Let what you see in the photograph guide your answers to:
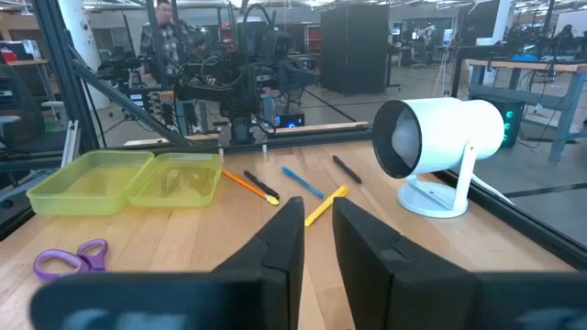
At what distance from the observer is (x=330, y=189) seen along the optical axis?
0.529 metres

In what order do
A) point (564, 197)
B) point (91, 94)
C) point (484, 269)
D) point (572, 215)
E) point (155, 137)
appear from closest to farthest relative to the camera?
point (484, 269) < point (91, 94) < point (155, 137) < point (572, 215) < point (564, 197)

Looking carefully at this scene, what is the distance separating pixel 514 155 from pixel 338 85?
258.8cm

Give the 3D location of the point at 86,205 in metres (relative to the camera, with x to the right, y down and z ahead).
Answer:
(-0.332, 0.070, 0.469)

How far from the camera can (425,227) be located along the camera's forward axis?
408 mm

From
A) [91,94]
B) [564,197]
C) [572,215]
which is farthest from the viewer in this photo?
[564,197]

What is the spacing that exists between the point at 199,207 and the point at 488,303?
48.6 centimetres

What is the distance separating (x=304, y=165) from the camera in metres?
0.642

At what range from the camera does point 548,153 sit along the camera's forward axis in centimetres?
288.0

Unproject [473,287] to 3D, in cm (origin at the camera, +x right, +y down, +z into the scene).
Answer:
(2.2, 1.6, 3.6)

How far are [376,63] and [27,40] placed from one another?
432.7 centimetres

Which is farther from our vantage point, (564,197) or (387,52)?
(387,52)

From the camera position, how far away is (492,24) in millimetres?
2792

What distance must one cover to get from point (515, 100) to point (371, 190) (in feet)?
10.460

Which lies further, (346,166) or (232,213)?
(346,166)

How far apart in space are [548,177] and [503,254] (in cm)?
277.6

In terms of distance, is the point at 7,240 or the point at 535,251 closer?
the point at 535,251

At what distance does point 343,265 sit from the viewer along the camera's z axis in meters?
0.089

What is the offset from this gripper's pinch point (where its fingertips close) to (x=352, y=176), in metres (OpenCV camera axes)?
(0.104, 0.008, 0.459)

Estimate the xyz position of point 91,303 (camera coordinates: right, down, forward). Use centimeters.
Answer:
(-2.3, 1.6, 3.3)

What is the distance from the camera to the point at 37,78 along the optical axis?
9.906 feet

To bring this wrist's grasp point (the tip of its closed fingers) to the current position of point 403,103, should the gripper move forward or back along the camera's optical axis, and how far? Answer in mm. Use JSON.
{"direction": "forward", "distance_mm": 287}

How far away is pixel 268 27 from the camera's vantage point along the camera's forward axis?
2.048 ft

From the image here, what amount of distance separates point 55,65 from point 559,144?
3573mm

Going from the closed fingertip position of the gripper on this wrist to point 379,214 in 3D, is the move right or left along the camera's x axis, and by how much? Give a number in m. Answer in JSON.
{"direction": "right", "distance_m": 0.119}

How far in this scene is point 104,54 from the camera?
3277 millimetres

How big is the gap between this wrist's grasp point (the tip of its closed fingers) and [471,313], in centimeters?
7.4
